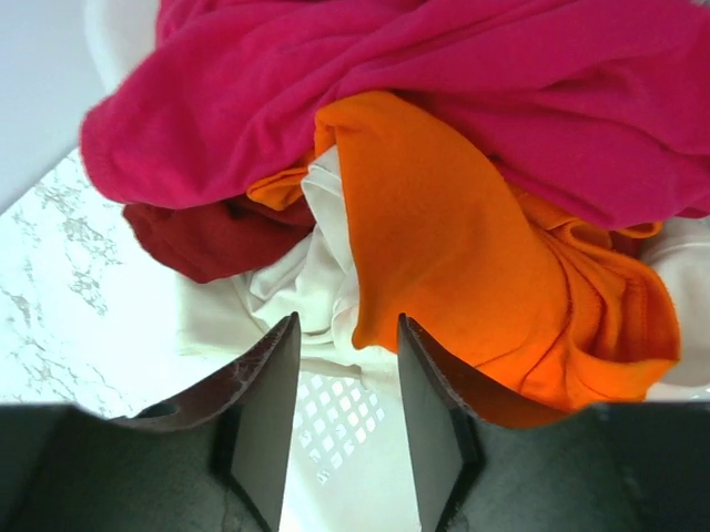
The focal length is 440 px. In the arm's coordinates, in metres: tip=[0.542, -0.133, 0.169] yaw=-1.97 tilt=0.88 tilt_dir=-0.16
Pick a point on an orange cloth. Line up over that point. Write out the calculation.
Orange cloth: pixel (521, 287)
Spot straight below the gripper: (357, 322)
Error right in the image ≈ 0.060 m
Error up in the image ≈ 0.011 m
Image right, in the arm's axes = (cos(yaw), sin(yaw)) = (cos(-1.97), sin(-1.97)) = (-0.389, -0.921)
Image up, in the arm's axes = (-sin(yaw), cos(yaw)) = (0.921, -0.389)
Move = error right × image right + error up × image up = 0.060 × (-0.389, -0.921) + 0.011 × (0.921, -0.389) = (-0.013, -0.060) m
Target = tip + move = (0.542, -0.133) + (-0.013, -0.060) = (0.529, -0.193) m
Length of the move = √((-0.013)² + (-0.060)²) = 0.061 m
Lined up before the move (within 0.02 m)? 0.061 ≥ 0.02, so no
